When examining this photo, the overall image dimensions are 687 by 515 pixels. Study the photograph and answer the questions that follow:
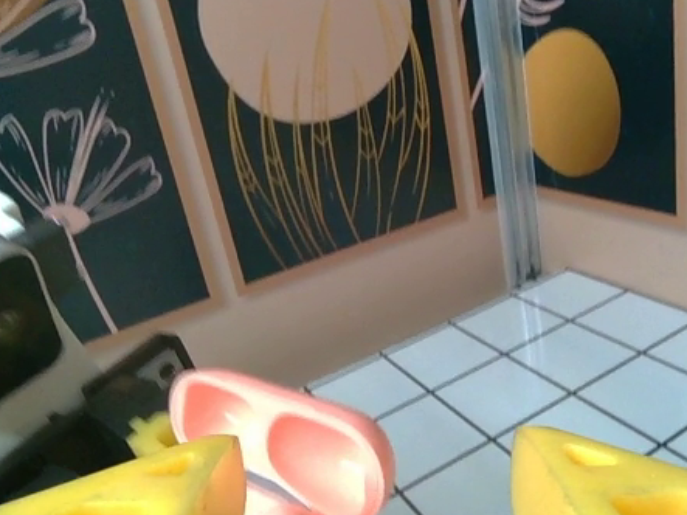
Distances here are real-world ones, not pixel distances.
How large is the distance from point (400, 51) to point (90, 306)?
0.462 meters

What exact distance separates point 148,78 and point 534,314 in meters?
0.517

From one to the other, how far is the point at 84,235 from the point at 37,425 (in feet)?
1.603

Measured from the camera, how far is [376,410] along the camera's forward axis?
2.084 feet

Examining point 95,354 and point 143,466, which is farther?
point 95,354

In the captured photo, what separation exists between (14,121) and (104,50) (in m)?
0.109

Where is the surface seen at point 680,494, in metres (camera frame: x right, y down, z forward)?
(0.038, 0.027, 0.069)

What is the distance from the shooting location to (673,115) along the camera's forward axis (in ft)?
2.027

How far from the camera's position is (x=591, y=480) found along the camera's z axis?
0.071m

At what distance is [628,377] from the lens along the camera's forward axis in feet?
1.960

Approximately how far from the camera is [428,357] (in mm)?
709

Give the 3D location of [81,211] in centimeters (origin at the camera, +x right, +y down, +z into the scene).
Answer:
(-26.6, -4.7, 62.7)

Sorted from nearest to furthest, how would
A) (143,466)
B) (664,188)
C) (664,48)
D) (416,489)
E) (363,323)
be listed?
(143,466) < (416,489) < (664,48) < (664,188) < (363,323)

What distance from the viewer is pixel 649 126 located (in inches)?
25.53

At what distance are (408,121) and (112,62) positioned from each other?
0.353 meters

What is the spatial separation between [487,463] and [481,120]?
0.466 metres

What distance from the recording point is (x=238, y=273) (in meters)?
0.719

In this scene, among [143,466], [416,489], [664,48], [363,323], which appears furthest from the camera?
[363,323]

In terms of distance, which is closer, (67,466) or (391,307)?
(67,466)

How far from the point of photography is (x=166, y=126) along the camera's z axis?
643 millimetres

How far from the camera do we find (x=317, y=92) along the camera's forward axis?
0.707 meters

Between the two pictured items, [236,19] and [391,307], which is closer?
[236,19]

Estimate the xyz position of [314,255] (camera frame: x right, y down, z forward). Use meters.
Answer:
(-0.036, -0.003, 0.756)
